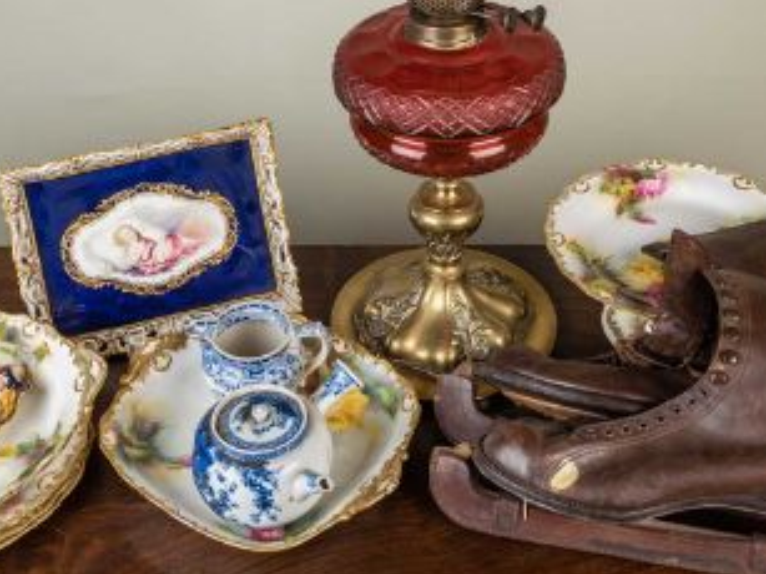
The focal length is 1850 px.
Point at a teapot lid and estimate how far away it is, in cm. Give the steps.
Position in the image: (260, 423)
Opposite edges: (213, 430), (308, 413)
Size in pixels = √((308 - 213)² + (430 - 413)²) = 97 px
Actual size ≈ 6.3 cm
Distance = focal length × actual size / size in pixels = 1850 × 6.3 / 97 = 120.2 cm
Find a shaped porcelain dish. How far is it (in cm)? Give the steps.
Position in the image: (188, 398)
Opposite edges: (101, 428), (405, 450)
Size in pixels = √((405 - 101)² + (450 - 428)²) = 305 px
Actual size ≈ 21.7 cm
Distance = focal length × actual size / size in pixels = 1850 × 21.7 / 305 = 131.6 cm
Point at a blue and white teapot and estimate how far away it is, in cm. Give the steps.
Position in the image: (268, 452)
Opposite edges: (213, 510), (348, 368)
Size in pixels = √((348 - 213)² + (510 - 368)²) = 196 px
Actual size ≈ 12.9 cm
Distance = focal length × actual size / size in pixels = 1850 × 12.9 / 196 = 121.8 cm
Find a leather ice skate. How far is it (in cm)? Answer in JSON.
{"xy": [722, 455], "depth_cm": 117.8}
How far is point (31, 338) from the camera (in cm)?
136.1
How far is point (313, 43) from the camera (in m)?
1.615
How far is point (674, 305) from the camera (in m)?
1.268
